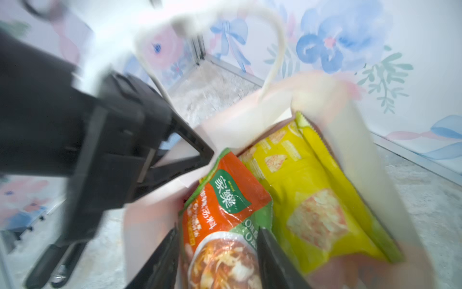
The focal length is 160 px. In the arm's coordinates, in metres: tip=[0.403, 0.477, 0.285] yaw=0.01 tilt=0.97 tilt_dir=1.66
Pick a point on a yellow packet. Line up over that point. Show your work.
Yellow packet: at (324, 223)
Spot straight below the gripper: (225, 238)
Offset right in the picture: about 0.071 m
Offset up in the picture: about 0.007 m
Picture right, in the arm's axes = (cos(yaw), sin(yaw)) = (cos(0.01), sin(0.01)) = (1.000, 0.010)
Picture up, in the arm's axes = (-sin(yaw), cos(yaw)) = (-0.010, 1.000)
Move = offset right * picture right + offset up * picture up = 0.071 * (1.000, 0.010) + 0.007 * (-0.010, 1.000) = (0.071, 0.008) m
New position = tip + move = (0.403, 0.477) + (0.071, 0.008) = (0.474, 0.485) m
Length of the move = sqrt(0.071^2 + 0.008^2) = 0.071 m
Lined up to begin with (within 0.02 m)? 0.071 >= 0.02, so no
